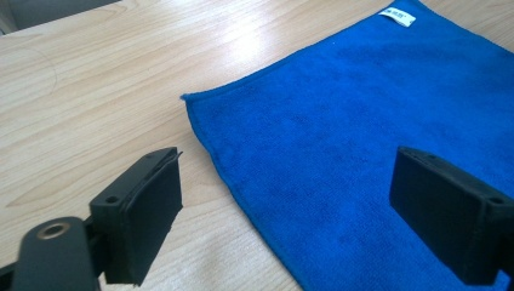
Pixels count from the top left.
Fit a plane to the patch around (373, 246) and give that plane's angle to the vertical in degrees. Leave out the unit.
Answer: 89
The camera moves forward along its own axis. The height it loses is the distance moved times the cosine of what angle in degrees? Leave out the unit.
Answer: 33
